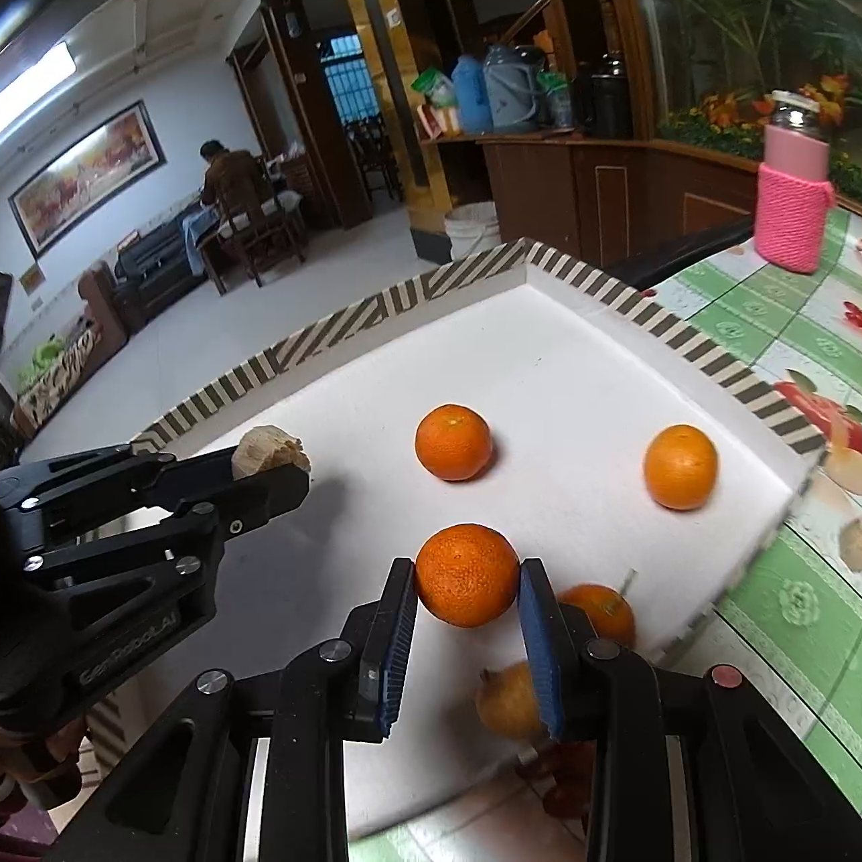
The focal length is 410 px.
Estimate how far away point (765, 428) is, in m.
0.15
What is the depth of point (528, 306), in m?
0.25
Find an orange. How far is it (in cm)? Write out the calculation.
Pixel: (465, 566)
Edges: (415, 575), (518, 575)
Apparent size = 518 - 415 = 103 px
True size ≈ 2.9 cm
Distance from the camera = focal length * true size / apparent size = 410 * 2.9 / 103 = 11.5 cm
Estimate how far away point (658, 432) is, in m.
0.18
